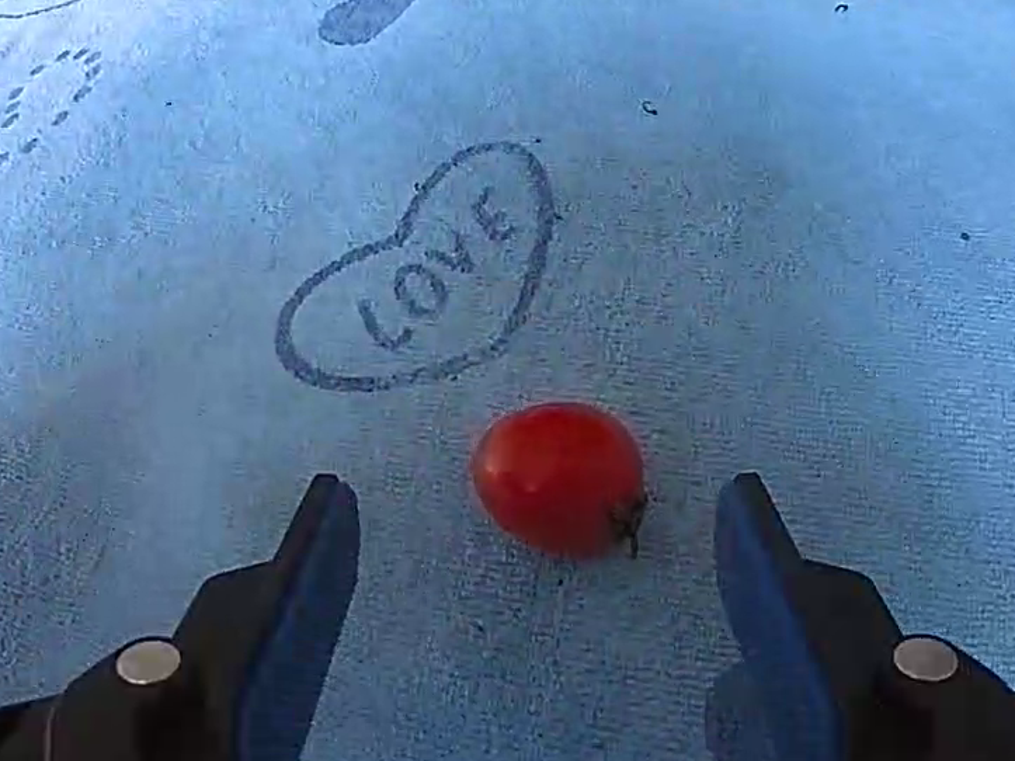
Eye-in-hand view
gripper opening for the red tomato seen at (558, 472) (cm): 2.8
the red tomato seen at (558, 472) vs the blue towel seen at (871, 155) nearer camera: red tomato
